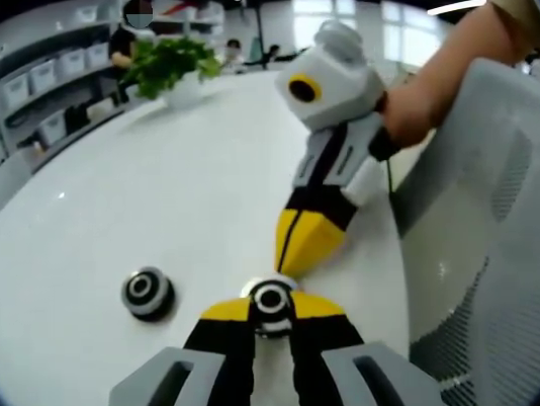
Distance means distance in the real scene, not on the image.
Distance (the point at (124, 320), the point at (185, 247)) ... 8.9 centimetres.
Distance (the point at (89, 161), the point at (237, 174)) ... 46.8 centimetres.
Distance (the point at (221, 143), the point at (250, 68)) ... 176.9 centimetres.
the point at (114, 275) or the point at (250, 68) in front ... The point at (114, 275).
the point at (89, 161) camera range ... 41.8 centimetres.
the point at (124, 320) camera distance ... 12.4 centimetres.
